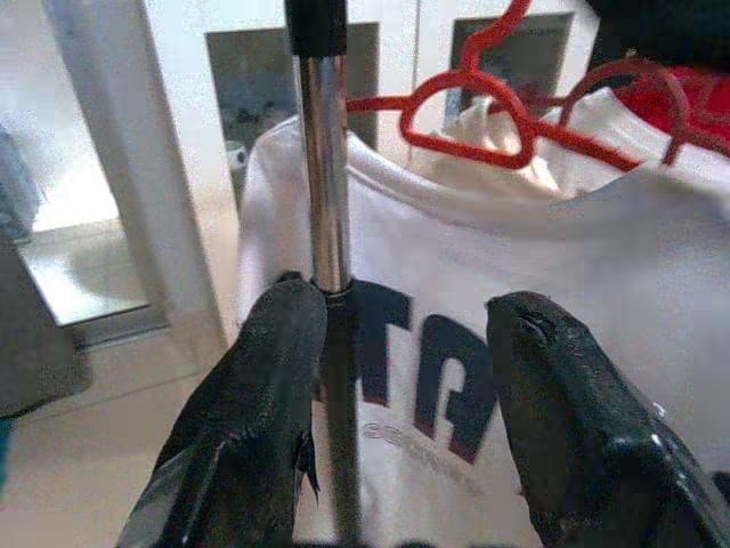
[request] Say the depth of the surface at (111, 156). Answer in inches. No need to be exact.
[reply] about 36 inches
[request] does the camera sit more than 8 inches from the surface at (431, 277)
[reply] yep
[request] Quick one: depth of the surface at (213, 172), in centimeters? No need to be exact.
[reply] about 63 centimeters
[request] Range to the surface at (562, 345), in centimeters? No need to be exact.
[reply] about 7 centimeters
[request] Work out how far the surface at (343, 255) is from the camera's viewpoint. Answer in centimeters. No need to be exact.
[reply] about 22 centimeters
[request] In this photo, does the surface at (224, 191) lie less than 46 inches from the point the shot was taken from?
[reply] yep
